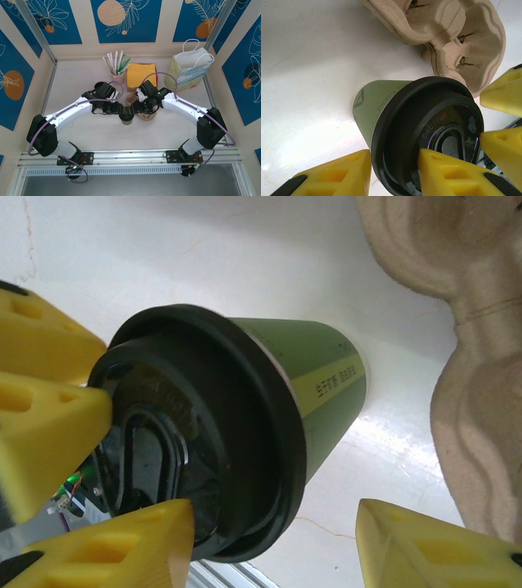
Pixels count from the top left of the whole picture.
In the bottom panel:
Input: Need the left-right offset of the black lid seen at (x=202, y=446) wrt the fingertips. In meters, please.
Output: left by 0.020 meters
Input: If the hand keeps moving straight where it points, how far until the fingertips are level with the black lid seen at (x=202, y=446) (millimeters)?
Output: 8 millimeters
